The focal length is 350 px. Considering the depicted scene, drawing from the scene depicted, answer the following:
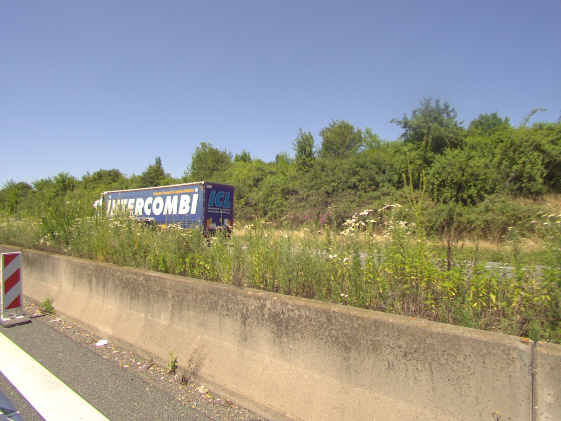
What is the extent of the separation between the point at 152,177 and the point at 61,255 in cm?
4748

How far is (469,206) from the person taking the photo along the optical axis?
72.0 ft

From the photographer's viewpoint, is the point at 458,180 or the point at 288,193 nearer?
the point at 458,180

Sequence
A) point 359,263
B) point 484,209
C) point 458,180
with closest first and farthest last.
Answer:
point 359,263, point 484,209, point 458,180

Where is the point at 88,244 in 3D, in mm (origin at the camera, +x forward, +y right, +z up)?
(5745, -3250, -550)

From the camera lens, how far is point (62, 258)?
5323mm

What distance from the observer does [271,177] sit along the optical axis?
3475 cm

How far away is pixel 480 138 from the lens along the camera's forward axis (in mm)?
25312

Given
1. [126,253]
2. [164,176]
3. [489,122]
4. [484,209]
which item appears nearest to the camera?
[126,253]

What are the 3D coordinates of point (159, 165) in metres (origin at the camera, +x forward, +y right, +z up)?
(54.29, -19.13, 6.98)

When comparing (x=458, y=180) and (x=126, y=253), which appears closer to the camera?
(x=126, y=253)

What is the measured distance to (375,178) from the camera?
28580 millimetres

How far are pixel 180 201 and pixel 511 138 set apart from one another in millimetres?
22031

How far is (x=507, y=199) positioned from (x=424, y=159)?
5898 millimetres

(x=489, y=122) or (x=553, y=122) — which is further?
(x=489, y=122)

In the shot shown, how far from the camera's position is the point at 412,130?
93.0 feet

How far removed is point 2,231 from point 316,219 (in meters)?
21.6

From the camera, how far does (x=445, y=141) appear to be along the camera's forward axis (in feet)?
86.5

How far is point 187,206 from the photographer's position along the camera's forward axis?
22319 mm

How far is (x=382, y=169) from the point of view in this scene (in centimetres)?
2934

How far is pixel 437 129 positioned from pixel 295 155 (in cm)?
1584

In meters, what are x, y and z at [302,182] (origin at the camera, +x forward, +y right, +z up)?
(33.00, 2.06, 2.57)

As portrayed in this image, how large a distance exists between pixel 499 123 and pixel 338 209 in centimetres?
1665
